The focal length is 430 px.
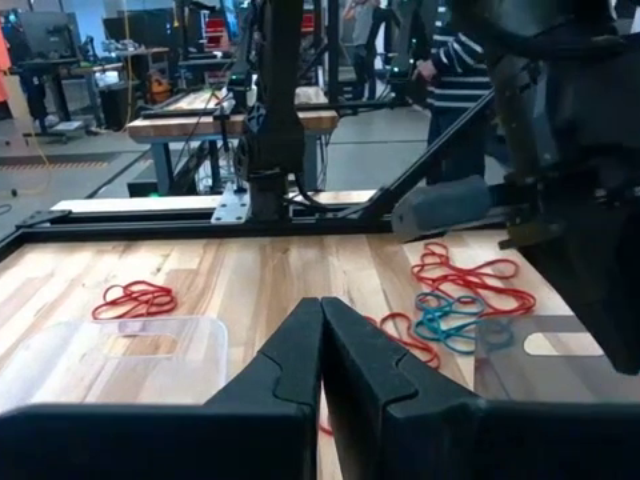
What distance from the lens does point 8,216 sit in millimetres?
2934

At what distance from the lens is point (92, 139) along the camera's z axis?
4711 mm

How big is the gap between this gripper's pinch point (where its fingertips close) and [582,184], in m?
0.148

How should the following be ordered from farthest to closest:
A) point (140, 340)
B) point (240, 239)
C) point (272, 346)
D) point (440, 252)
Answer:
point (240, 239), point (440, 252), point (140, 340), point (272, 346)

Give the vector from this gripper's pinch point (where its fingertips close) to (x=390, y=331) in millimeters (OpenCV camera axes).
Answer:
(64, 66, 302)

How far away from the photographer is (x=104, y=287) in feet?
1.595

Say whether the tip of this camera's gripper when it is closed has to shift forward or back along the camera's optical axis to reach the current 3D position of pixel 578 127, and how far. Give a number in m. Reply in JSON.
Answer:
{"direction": "forward", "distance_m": 0.083}

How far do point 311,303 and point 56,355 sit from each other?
38.0 centimetres

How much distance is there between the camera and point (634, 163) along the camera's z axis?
187mm

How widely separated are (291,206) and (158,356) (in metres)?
0.309

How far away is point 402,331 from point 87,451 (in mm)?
395

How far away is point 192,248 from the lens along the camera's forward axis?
1.888 ft

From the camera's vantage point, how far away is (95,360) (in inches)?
14.69

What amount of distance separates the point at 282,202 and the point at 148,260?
0.196 m

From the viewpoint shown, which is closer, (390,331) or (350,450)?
(350,450)

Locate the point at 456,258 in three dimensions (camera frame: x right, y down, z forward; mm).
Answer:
(165, 22, 541)

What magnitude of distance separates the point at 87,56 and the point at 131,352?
16.017ft

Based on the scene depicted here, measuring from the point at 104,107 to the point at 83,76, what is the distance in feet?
1.197

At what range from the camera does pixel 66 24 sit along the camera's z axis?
13.091 ft

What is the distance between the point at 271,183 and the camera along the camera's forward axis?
1.934 feet

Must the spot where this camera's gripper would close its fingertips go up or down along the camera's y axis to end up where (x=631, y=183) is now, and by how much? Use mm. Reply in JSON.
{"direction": "up", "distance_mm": 44}

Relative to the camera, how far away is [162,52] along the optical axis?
4.303 m

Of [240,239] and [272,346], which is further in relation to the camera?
[240,239]

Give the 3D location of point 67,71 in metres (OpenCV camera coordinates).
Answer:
(-2.611, -1.746, 4.245)

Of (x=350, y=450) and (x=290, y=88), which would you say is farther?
(x=290, y=88)

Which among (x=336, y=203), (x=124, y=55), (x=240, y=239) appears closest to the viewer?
(x=240, y=239)

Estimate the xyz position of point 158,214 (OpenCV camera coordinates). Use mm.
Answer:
(-251, -40, 650)
